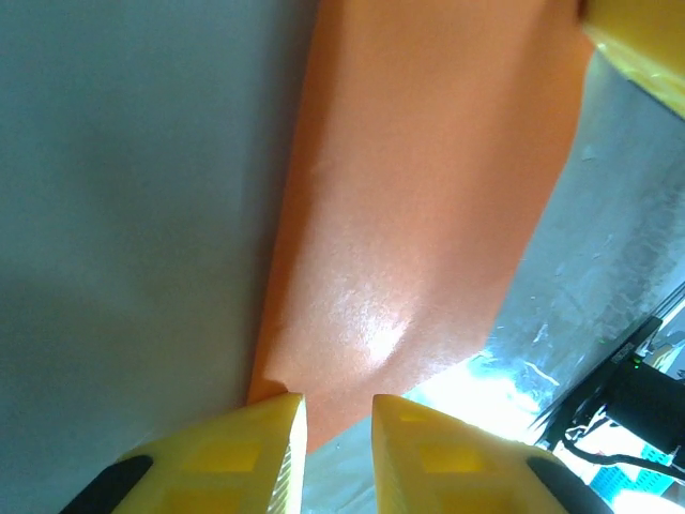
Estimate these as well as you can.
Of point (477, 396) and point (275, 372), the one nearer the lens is point (275, 372).
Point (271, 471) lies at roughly 0.06 m from the camera.
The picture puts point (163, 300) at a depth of 0.06 m.
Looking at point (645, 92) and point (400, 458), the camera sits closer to point (400, 458).
